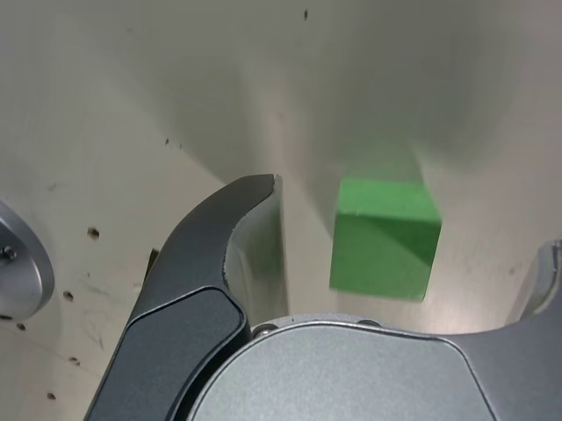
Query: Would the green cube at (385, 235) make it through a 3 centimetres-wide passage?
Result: no
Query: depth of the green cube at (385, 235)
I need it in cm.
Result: 13.7
